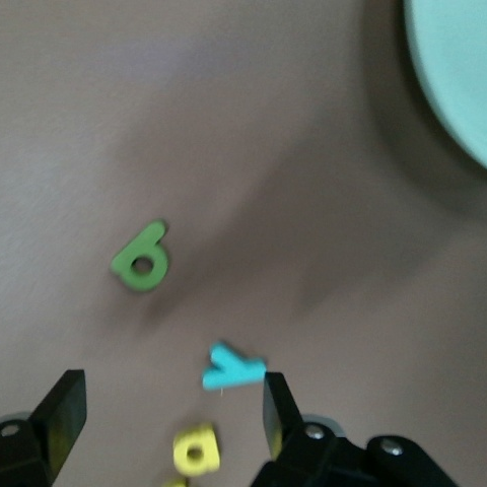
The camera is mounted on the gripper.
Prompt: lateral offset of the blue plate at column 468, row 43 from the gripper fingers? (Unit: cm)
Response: 13.8 centimeters right

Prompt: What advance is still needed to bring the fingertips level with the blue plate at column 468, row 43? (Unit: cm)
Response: Approx. 3.9 centimeters

